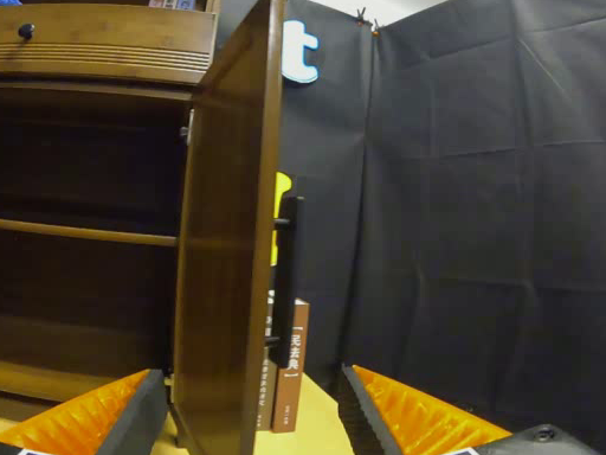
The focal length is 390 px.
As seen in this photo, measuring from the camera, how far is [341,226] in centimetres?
125.8

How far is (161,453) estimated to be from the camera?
48.6 cm

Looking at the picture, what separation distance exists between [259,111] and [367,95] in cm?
117.8

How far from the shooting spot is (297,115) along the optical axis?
3.908ft

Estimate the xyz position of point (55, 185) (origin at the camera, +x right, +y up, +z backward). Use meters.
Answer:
(-0.552, 0.100, -0.715)

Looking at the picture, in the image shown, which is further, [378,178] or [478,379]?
[378,178]

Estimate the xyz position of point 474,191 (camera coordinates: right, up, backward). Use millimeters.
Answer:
(454, 99, -928)

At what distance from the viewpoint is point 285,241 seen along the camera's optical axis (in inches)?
11.17

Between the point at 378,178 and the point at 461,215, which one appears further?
the point at 378,178

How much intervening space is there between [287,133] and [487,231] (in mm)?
694

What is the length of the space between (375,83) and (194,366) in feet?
4.080

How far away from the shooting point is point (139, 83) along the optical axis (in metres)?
0.458

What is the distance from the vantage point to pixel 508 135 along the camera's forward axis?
839mm

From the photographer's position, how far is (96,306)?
77.4cm

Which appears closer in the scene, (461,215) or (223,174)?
(223,174)

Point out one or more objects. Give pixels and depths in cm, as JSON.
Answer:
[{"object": "shoe cabinet", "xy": [60, 51], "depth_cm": 40.6}]

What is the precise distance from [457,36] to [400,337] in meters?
1.045

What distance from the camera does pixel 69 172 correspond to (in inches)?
28.59
